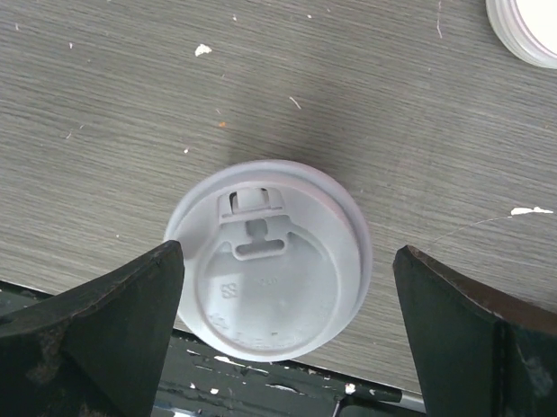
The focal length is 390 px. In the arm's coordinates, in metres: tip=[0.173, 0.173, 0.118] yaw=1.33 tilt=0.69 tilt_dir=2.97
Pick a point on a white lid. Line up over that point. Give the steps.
White lid: pixel (267, 224)
Where the gripper would land: (288, 253)
Offset right in the image: about -0.008 m
Offset up in the image: about 0.011 m
Image right, in the arm's axes = (cos(yaw), sin(yaw)) = (cos(1.33), sin(1.33)) = (0.238, 0.971)
Image up, in the arm's axes = (-sin(yaw), cos(yaw)) = (-0.971, 0.238)
Move = offset right * image right + offset up * image up = -0.008 * (0.238, 0.971) + 0.011 * (-0.971, 0.238) = (-0.013, -0.005) m
New position = tip + move = (0.173, 0.173) + (-0.013, -0.005) = (0.160, 0.168) m
Distance to move = sqrt((-0.013)^2 + (-0.005)^2) = 0.014 m
Already lined up (within 0.02 m)? 0.014 < 0.02, so yes
